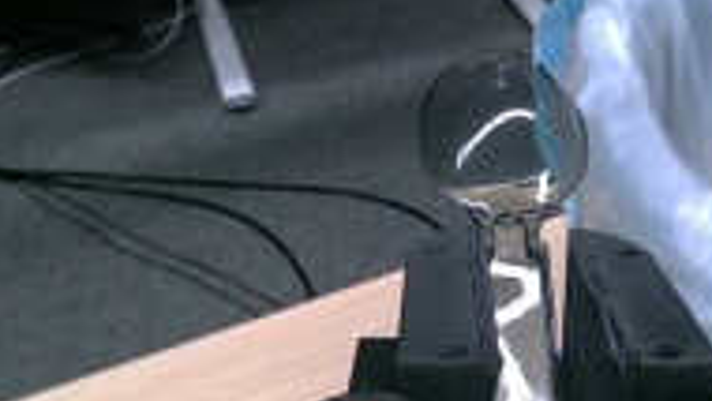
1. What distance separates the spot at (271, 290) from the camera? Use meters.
It's 1.41 m away.
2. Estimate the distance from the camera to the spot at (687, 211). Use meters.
Roughly 0.16 m.
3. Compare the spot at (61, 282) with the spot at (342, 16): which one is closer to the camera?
The spot at (61, 282), by the look of it.
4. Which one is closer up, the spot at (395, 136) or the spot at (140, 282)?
I'd say the spot at (140, 282).
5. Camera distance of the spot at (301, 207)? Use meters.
1.55 m from the camera.
